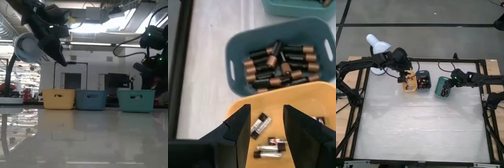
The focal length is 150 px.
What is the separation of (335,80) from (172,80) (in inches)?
11.60

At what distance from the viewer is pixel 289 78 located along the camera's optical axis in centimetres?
24.0

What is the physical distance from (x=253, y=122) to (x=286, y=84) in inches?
3.21

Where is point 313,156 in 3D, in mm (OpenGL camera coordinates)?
(26, -30, -62)

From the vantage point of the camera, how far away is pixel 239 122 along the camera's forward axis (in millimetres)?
76

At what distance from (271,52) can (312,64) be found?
0.070 m

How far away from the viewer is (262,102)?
0.750ft

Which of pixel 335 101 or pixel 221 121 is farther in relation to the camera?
pixel 221 121

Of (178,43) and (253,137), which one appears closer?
(253,137)

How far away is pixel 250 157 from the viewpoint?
232mm

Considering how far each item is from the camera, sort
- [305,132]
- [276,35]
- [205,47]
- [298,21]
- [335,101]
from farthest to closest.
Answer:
1. [205,47]
2. [276,35]
3. [298,21]
4. [335,101]
5. [305,132]

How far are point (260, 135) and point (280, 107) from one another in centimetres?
5.7

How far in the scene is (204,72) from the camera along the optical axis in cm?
29.9

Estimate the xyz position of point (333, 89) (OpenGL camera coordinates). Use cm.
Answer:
(10.5, -0.7, -19.5)

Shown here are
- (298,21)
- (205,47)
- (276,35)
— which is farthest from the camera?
(205,47)

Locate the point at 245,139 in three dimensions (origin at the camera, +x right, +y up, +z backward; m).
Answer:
(-0.004, -0.030, -0.083)

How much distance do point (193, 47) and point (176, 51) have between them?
0.034 metres

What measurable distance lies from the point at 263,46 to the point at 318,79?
10.6cm

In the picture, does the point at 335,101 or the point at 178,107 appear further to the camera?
the point at 178,107

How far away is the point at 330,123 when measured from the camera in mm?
219

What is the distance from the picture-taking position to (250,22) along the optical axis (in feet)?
1.022

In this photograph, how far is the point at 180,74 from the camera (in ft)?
0.982

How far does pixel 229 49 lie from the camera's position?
237 mm
